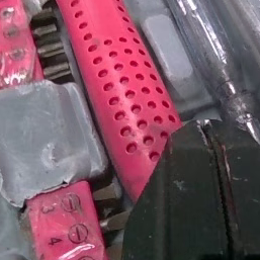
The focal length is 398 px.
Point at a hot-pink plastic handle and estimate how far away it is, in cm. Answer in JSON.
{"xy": [110, 76], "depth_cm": 10.7}
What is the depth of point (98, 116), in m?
0.106
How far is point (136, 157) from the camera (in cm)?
10.0
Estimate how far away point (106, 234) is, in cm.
10.0
